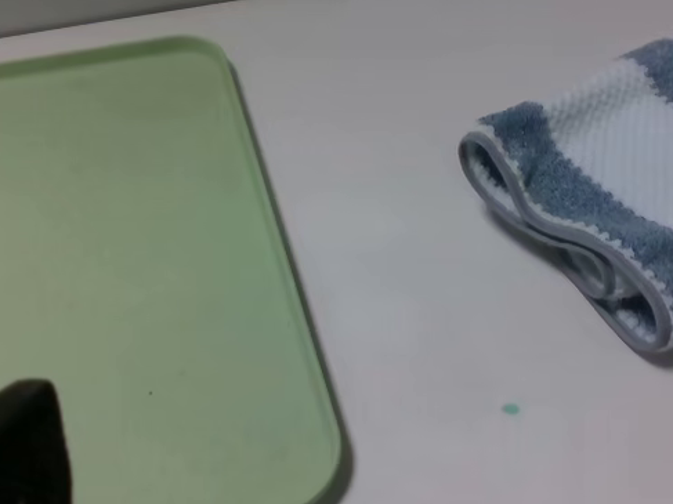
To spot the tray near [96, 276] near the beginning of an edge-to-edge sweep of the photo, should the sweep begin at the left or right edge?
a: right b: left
b: left
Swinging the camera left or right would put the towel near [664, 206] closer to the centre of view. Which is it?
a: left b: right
b: right
